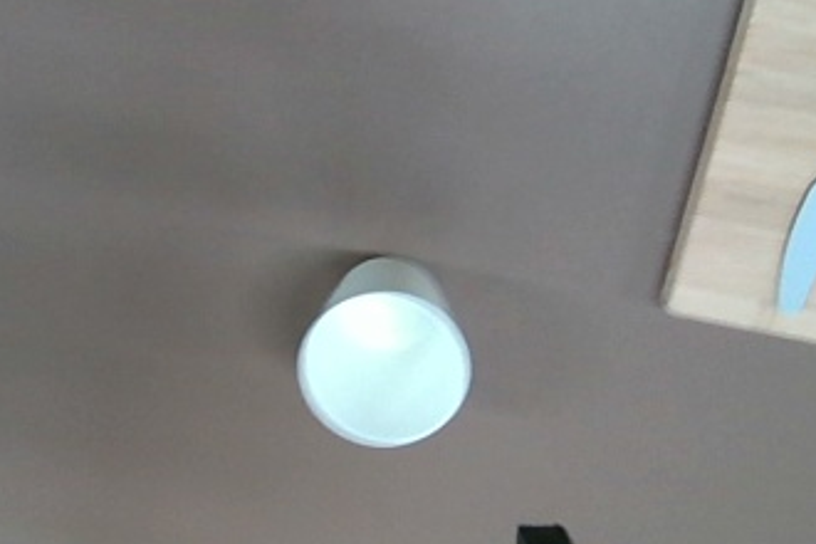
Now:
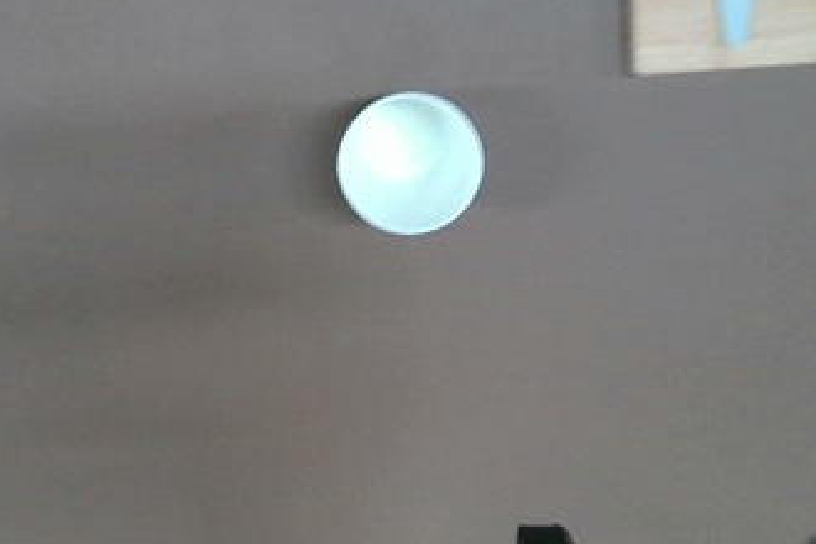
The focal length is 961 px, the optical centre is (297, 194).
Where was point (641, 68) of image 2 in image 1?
[674, 306]
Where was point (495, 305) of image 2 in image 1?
[443, 502]
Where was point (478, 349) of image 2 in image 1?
[411, 541]
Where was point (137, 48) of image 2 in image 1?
[119, 130]
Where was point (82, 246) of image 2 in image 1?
[10, 322]
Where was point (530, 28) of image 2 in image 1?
[562, 226]
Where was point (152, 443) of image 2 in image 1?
[38, 540]
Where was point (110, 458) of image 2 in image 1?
out of view
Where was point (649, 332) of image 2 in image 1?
out of view
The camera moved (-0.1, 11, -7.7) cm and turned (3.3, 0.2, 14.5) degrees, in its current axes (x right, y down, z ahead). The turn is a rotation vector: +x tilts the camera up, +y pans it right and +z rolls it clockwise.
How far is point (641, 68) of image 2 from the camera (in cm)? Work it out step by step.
Same point in image 1: (674, 306)
Lens distortion: small
Without the rotation = (674, 306) rotated by (-3.3, -0.2, -14.5) degrees = (695, 263)
Disparity in y = 263 - 68 = 195 px
Pixels from centre = 263 - 194 = 69 px
Depth = (focal length · move down - pixels from centre · move ahead) / disparity = (961 · 11 - 69 · (-7.7)) / 195 = (10571 - (-531.3)) / 195 = 11102.3 / 195 = 56.9 cm
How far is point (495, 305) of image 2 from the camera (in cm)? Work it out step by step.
Same point in image 1: (443, 502)
Lens distortion: small
Without the rotation = (443, 502) rotated by (-3.3, -0.2, -14.5) degrees = (523, 516)
Disparity in y = 516 - 305 = 211 px
Pixels from centre = 516 - 194 = 322 px
Depth = (focal length · move down - pixels from centre · move ahead) / disparity = (961 · 11 - 322 · (-7.7)) / 211 = (10571 - (-2479.4)) / 211 = 13050.4 / 211 = 61.9 cm
